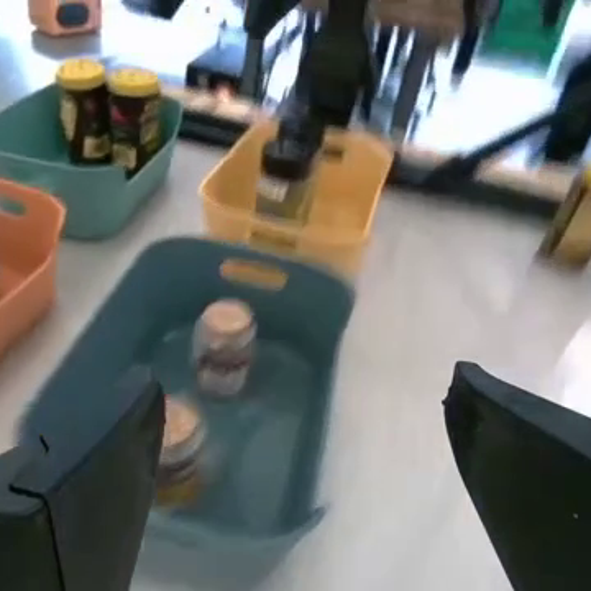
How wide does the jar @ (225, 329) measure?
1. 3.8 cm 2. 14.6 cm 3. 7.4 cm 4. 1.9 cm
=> 1. 3.8 cm
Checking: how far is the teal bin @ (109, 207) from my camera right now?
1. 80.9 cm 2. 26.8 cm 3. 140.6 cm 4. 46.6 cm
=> 4. 46.6 cm
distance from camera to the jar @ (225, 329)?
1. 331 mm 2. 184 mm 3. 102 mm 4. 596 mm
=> 1. 331 mm
